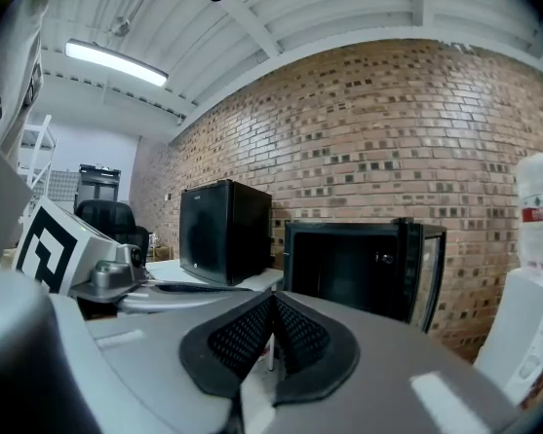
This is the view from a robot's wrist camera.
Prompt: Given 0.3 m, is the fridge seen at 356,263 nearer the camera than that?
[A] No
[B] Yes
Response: A

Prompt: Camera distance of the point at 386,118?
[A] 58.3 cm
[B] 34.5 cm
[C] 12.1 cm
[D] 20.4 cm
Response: A

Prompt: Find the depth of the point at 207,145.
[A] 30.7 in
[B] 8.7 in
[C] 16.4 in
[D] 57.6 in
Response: D

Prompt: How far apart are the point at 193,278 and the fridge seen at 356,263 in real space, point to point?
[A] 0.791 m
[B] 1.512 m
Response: A

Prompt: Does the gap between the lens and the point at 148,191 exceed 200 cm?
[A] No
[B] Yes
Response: B

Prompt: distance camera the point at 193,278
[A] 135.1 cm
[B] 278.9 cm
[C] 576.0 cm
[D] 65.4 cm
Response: D

